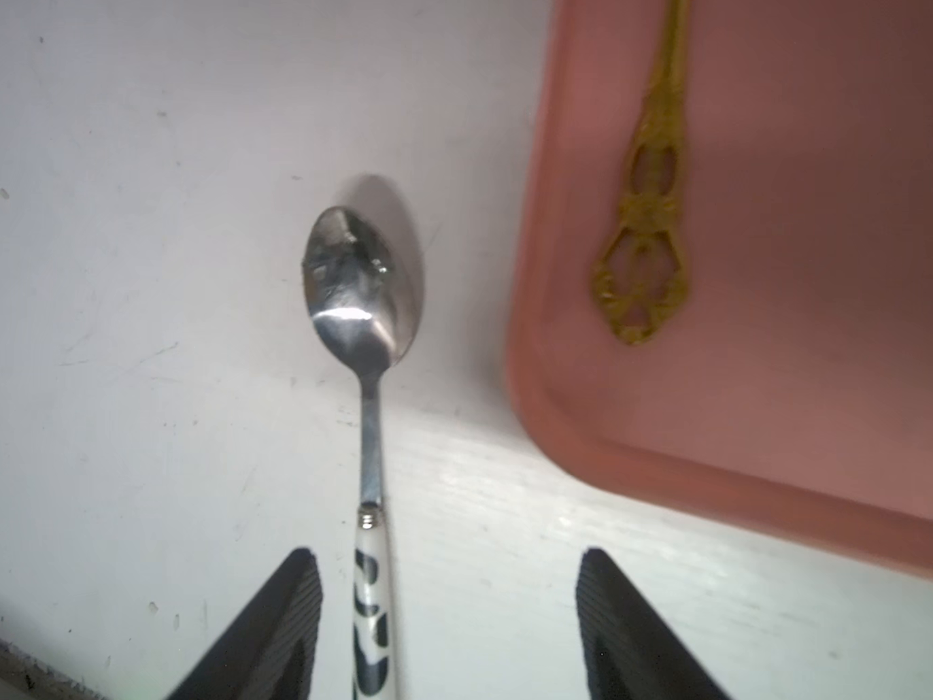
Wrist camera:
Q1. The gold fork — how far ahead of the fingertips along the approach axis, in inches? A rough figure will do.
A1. Approximately 2 inches.

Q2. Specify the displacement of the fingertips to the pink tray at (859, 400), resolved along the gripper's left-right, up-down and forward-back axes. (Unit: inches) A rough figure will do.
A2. Shift 4 inches to the right, 1 inch up and 1 inch forward.

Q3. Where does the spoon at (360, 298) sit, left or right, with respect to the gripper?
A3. For the spoon at (360, 298), it's left.

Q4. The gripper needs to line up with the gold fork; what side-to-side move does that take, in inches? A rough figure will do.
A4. 2 inches to the right, more or less.

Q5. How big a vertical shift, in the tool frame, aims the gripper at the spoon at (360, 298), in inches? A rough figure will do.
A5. Shift 1 inch up to line up.

